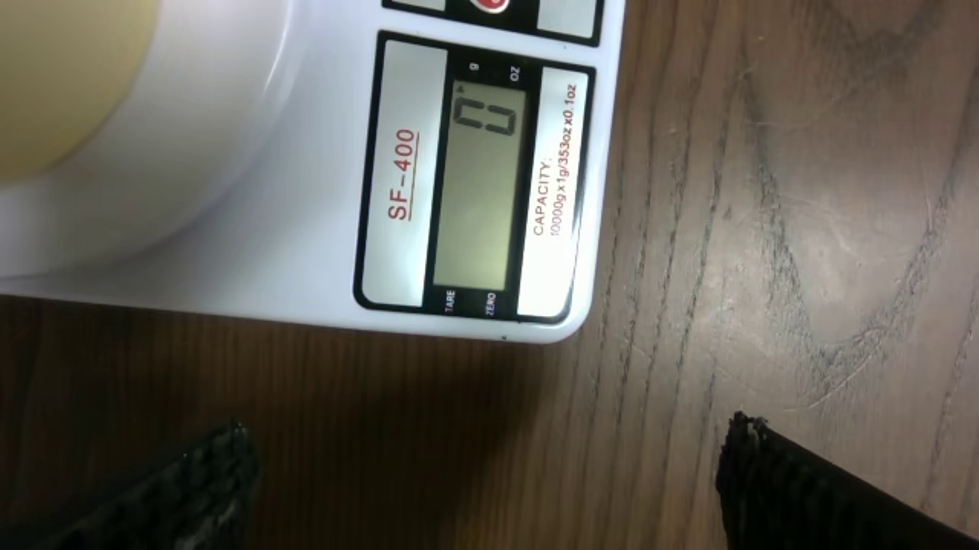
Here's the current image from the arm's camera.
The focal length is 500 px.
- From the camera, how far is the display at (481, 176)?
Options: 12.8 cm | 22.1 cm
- 12.8 cm
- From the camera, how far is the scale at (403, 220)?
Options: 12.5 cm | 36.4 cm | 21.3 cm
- 12.5 cm
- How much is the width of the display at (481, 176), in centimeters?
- 1.9 cm
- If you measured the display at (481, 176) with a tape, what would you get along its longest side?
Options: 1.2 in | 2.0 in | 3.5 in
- 2.0 in
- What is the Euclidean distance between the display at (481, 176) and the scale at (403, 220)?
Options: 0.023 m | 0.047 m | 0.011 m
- 0.023 m
